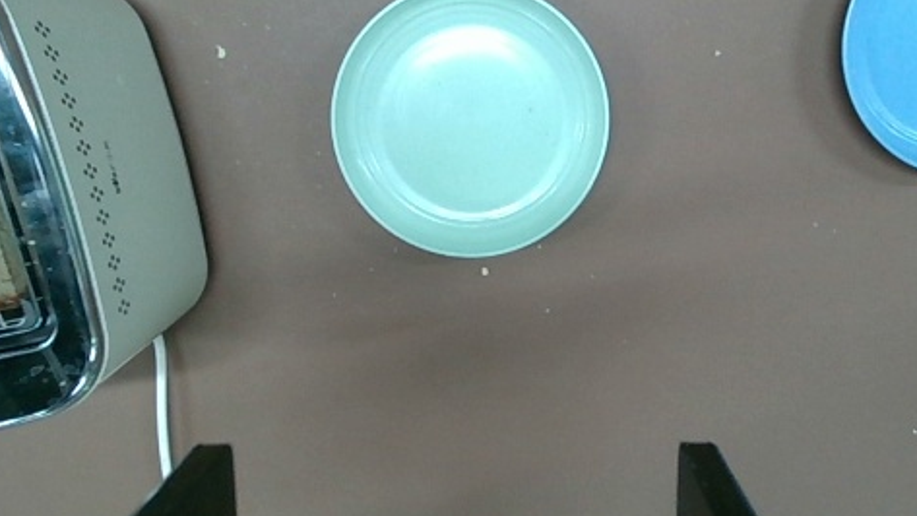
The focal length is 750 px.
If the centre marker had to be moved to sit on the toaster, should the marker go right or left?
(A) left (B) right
A
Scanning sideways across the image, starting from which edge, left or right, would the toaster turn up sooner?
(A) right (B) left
B
